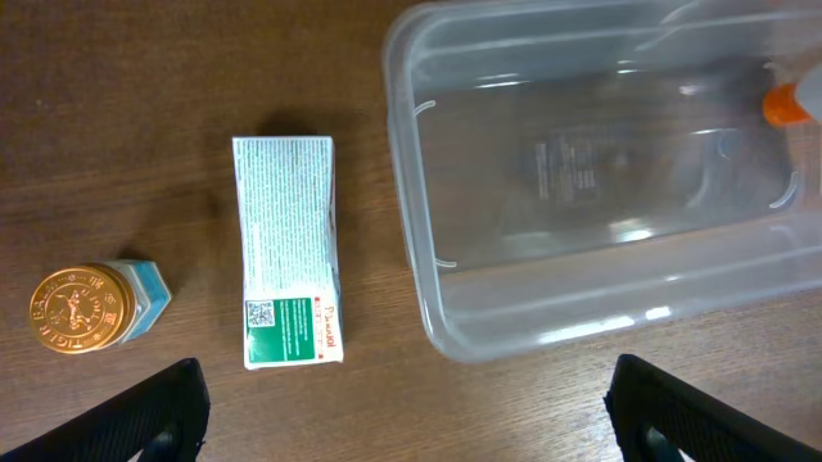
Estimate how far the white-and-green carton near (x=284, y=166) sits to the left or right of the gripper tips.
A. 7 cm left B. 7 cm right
A. 7 cm left
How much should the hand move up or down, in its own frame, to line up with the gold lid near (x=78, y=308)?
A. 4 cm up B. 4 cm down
B. 4 cm down
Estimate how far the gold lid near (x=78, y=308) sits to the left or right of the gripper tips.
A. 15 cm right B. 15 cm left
B. 15 cm left
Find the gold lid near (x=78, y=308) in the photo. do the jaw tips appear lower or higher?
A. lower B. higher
A. lower
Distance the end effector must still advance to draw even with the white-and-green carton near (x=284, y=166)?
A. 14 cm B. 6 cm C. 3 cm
A. 14 cm
